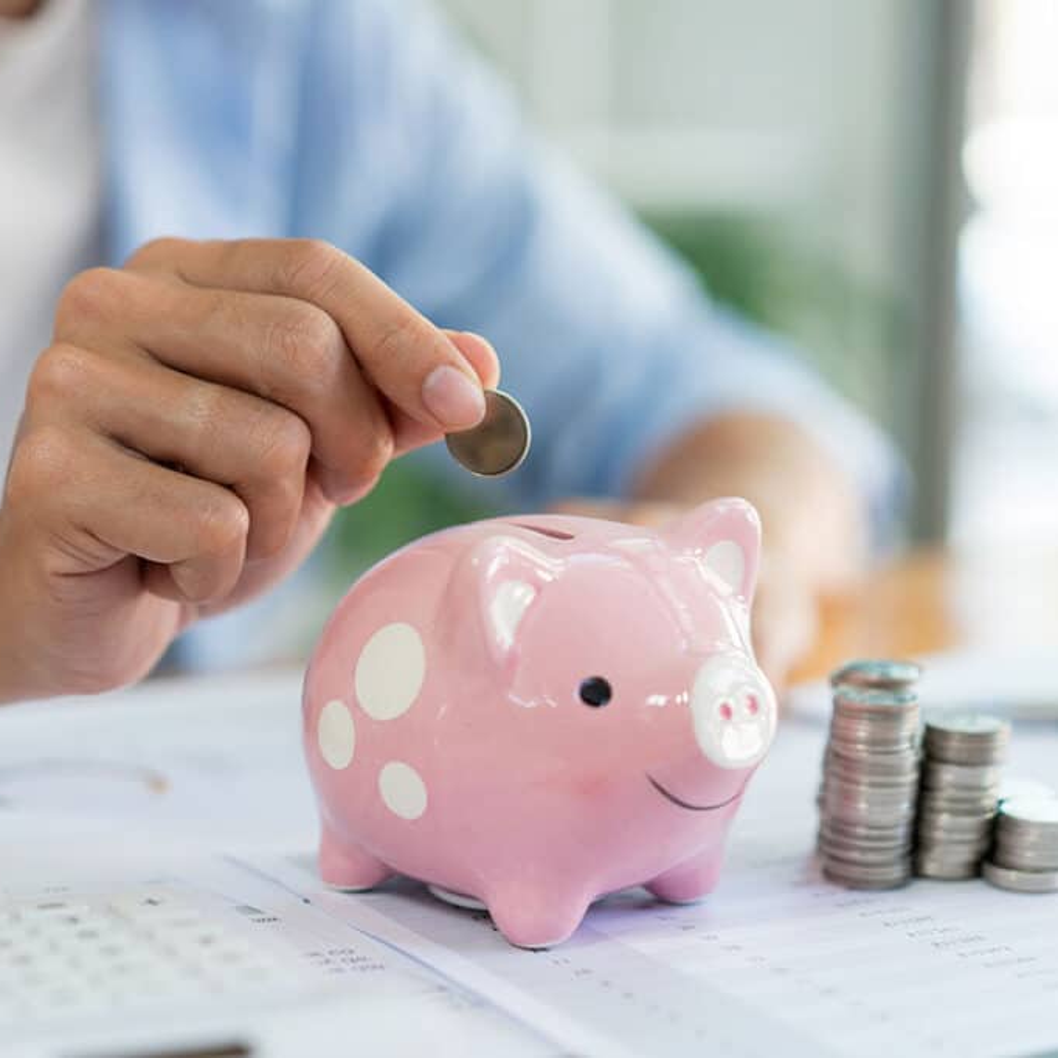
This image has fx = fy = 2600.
How wide must the gripper open to fit around the pink piggy bank seen at (542, 712)?
96 mm
Tell me the distance between the camera and the pink piggy bank seen at (542, 712).
629 mm
The silver coin seen at (1043, 815) — depth?
693 mm
Estimate how far the pink piggy bank seen at (542, 712) lies from the silver coin seen at (1043, 815) in the physical scene.
153 mm
